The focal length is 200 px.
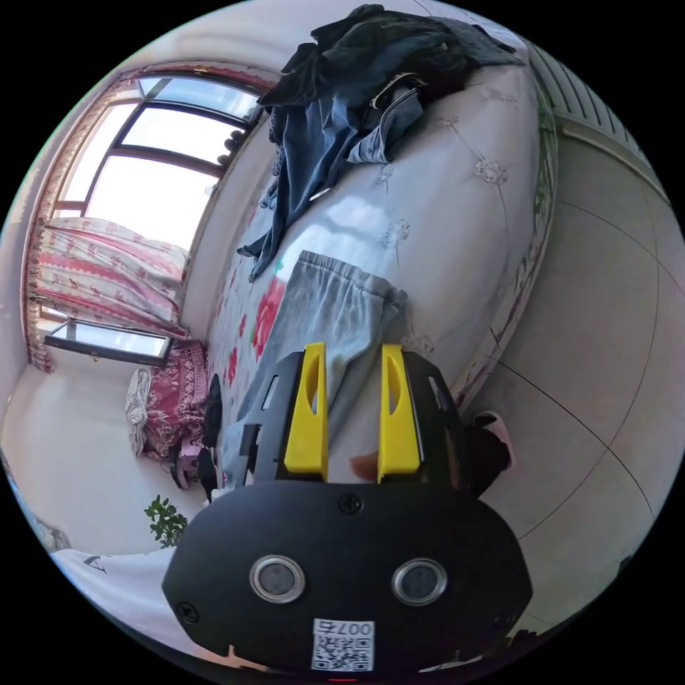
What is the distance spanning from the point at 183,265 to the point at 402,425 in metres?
1.973

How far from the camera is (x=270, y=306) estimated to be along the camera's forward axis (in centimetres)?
39.5

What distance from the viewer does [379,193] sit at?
18.6 cm

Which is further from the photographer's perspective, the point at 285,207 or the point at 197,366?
the point at 197,366

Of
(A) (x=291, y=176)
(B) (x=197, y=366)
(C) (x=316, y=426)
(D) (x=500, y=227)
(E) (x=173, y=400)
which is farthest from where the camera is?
(B) (x=197, y=366)

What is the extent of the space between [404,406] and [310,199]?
0.410 metres

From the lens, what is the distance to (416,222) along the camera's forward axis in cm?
14.5

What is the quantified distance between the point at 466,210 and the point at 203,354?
6.553ft

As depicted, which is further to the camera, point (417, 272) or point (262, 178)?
point (262, 178)

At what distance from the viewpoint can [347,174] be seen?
0.250 m

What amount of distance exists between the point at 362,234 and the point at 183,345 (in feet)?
6.573

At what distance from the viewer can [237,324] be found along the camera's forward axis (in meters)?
0.655

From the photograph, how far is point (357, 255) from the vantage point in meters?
0.198

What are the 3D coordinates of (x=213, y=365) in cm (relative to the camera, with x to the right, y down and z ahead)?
(-85.4, 9.2, 113.8)

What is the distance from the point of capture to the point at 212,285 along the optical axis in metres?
1.512

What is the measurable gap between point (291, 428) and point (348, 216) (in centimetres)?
25.7

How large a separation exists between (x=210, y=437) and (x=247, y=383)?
0.620 m

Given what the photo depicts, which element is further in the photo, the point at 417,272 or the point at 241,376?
the point at 241,376

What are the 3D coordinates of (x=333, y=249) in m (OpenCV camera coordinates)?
(-0.015, -0.132, 0.239)

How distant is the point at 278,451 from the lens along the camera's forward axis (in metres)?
0.063

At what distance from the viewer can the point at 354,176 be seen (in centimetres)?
23.4

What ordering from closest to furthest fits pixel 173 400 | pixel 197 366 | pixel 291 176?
pixel 291 176 → pixel 173 400 → pixel 197 366

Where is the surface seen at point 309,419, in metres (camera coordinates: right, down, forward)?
(-0.014, 0.027, 0.074)
